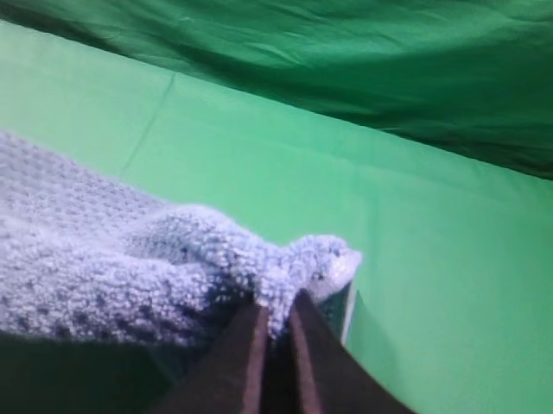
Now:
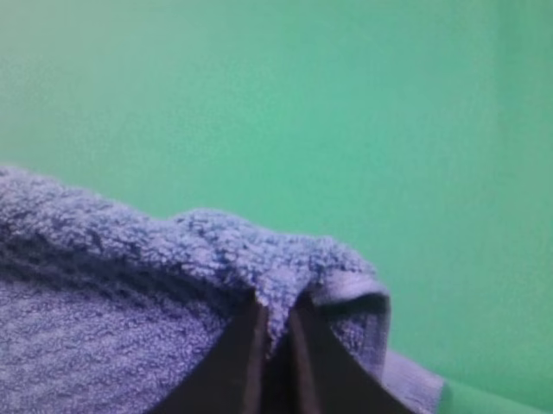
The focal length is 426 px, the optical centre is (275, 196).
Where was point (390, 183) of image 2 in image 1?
hidden
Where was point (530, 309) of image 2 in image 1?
out of view
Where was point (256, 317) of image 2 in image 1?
on the gripper
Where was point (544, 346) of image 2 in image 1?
out of view
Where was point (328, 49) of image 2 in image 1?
hidden
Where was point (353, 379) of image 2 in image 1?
on the gripper
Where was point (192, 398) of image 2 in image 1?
on the gripper
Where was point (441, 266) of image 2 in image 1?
out of view
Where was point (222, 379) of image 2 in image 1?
on the gripper
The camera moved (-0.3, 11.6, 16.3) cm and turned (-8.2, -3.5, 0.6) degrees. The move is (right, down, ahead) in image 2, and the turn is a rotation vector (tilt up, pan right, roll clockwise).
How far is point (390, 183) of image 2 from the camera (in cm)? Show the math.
Match in image 1: hidden, so can't triangulate
Depth by eye ≈ 20.2 cm
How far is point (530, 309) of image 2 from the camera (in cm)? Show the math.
Match in image 1: out of view, so can't triangulate
Depth by eye ≈ 18.4 cm
